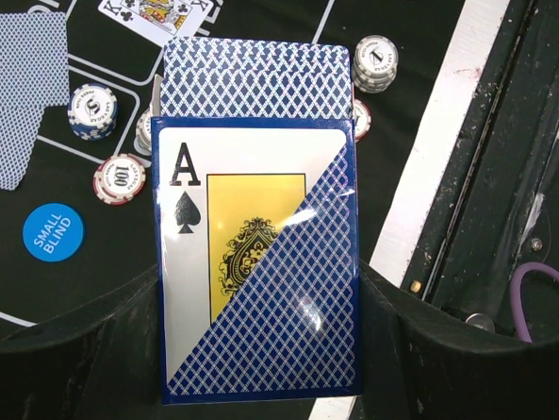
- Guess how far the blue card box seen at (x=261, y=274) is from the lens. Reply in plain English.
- From the lens, the blue card box seen at (x=261, y=274) is about 115 millimetres away.
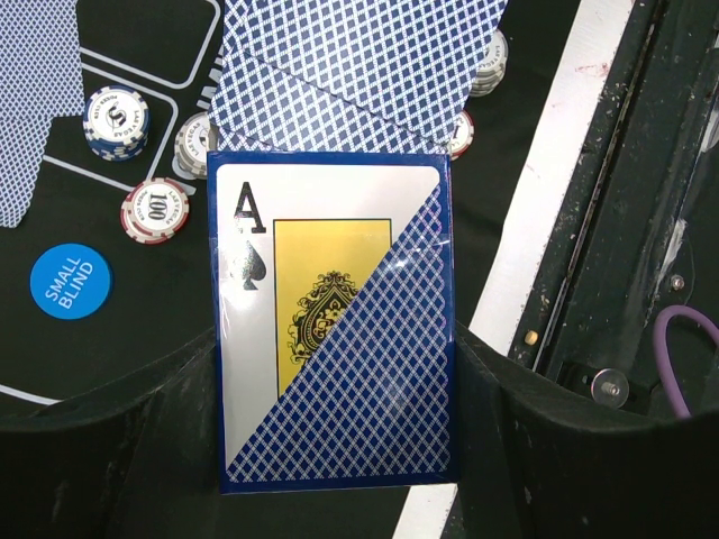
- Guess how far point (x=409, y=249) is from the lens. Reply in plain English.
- From the lens, point (x=409, y=249) is about 114 millimetres away.
